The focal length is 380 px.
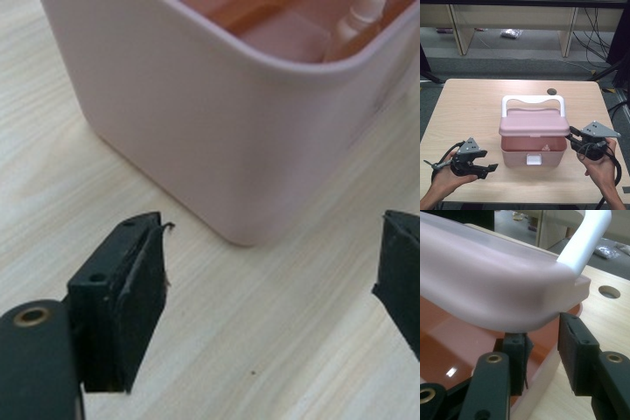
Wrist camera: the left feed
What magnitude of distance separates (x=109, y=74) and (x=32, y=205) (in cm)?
9.2

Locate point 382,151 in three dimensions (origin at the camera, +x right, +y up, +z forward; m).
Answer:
(0.119, 0.040, 0.251)

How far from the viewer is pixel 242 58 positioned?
0.106m

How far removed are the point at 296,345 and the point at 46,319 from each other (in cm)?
14.4

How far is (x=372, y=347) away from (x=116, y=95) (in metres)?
0.176

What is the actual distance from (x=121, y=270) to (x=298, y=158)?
0.093 meters

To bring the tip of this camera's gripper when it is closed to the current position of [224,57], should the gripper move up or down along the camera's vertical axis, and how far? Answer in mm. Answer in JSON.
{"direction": "up", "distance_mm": 52}

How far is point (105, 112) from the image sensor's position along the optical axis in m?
0.207

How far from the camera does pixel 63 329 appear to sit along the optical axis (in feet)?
0.211

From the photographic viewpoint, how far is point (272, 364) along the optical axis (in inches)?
7.01

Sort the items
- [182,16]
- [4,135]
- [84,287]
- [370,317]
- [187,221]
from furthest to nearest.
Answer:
[4,135] → [187,221] → [370,317] → [182,16] → [84,287]

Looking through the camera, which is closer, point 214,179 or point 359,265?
point 214,179

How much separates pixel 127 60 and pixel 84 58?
37mm

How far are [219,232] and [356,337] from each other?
0.089 metres

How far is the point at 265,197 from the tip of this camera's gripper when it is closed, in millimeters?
57

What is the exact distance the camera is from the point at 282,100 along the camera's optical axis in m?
0.112

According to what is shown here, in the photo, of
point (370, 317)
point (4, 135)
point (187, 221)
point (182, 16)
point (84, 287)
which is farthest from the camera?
point (4, 135)

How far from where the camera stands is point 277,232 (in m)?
0.208

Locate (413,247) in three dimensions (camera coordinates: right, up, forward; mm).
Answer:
(45, -8, 80)

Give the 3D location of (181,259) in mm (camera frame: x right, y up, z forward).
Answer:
(-15, -27, 206)

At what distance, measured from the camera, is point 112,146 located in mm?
236

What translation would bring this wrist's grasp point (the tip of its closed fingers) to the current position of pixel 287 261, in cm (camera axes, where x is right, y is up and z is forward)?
(2.3, -2.2, 9.5)

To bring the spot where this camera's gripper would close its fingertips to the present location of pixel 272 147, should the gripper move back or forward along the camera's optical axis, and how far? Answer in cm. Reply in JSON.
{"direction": "forward", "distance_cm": 2.5}

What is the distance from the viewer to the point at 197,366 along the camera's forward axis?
17.7 cm

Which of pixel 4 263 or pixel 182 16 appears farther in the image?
pixel 4 263

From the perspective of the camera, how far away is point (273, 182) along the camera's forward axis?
0.158 metres

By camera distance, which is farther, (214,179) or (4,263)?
(4,263)
